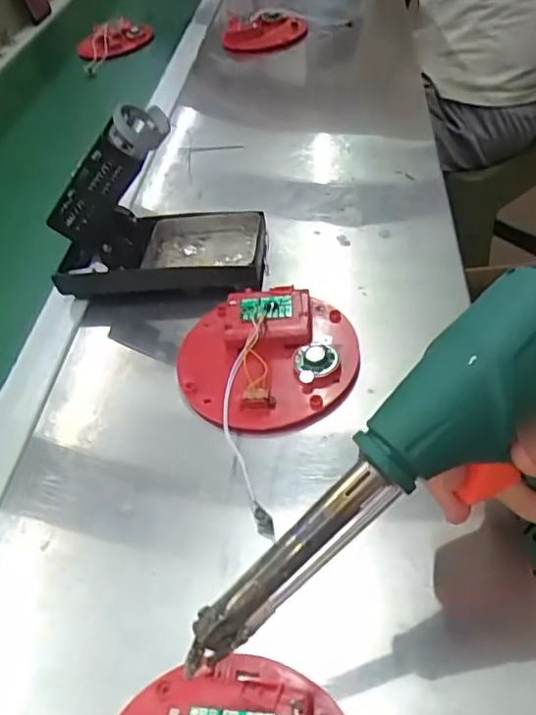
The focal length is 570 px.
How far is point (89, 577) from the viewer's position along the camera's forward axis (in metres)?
0.305

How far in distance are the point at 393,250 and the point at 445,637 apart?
284 mm

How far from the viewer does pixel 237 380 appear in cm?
36.7

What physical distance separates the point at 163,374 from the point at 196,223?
0.152m

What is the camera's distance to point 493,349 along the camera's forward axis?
0.602 ft

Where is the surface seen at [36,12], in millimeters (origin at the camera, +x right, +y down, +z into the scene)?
(-468, -699, 1152)

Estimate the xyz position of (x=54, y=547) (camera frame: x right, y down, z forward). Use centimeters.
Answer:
(-12.1, 10.7, 32.2)

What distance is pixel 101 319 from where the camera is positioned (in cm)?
48.4

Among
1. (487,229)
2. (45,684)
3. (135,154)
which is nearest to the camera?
(45,684)

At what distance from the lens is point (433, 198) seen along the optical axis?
1201mm

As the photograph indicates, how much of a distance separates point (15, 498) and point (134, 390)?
0.701ft

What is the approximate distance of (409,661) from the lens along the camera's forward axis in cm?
36.0

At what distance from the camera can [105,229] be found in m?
0.463

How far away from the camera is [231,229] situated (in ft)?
1.620

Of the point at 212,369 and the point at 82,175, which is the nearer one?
the point at 212,369

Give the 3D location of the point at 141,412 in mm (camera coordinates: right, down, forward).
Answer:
(-123, 54, 553)

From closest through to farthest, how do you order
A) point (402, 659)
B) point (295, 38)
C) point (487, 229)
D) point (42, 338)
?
point (402, 659), point (42, 338), point (295, 38), point (487, 229)

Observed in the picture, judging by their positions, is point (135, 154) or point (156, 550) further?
point (135, 154)

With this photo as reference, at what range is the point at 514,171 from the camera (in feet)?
3.390

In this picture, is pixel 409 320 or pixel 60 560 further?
pixel 409 320

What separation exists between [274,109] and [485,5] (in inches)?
14.44

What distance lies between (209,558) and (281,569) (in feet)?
0.391

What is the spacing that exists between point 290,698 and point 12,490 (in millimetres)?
210
